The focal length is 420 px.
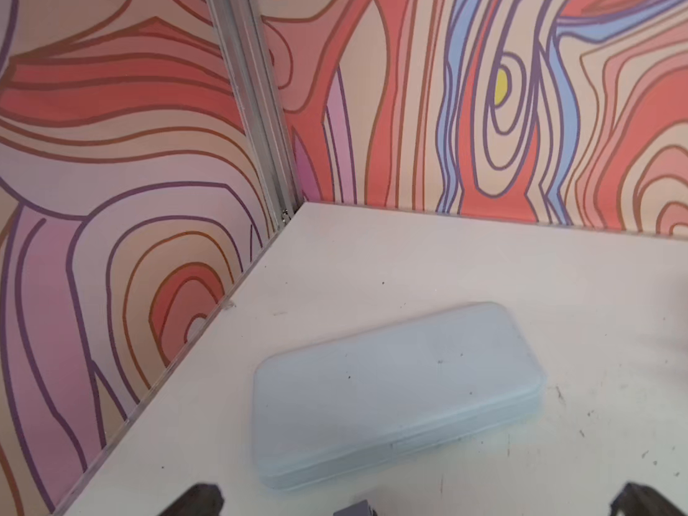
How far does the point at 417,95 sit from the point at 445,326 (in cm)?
25.0

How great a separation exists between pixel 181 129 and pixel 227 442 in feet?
0.864

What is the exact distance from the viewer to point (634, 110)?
0.369 meters

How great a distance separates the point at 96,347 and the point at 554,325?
14.44 inches

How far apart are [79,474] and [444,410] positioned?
0.902 feet

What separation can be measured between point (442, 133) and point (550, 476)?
33.8 centimetres

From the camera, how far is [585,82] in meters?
0.376

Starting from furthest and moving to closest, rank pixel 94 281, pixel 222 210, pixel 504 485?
1. pixel 222 210
2. pixel 94 281
3. pixel 504 485

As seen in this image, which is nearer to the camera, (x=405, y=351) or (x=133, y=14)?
(x=405, y=351)

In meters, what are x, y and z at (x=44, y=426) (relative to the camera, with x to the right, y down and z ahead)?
(-0.201, 0.110, 0.324)

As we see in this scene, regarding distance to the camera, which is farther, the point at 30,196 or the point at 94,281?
the point at 94,281

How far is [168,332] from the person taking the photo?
1.362 feet

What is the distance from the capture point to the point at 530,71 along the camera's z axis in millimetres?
392

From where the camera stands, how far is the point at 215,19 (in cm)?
44.8

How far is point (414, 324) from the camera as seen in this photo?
1.076 ft

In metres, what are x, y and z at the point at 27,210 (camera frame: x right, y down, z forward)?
(-0.199, -0.028, 0.312)

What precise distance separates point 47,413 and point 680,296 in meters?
0.509

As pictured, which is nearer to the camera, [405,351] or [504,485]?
[504,485]

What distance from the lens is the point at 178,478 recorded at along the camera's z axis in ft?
0.980

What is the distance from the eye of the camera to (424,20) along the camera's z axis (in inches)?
16.15

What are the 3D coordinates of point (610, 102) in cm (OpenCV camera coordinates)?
(26.2, -14.4, 37.5)

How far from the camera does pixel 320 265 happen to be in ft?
1.466

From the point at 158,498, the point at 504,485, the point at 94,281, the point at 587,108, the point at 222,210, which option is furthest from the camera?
the point at 222,210
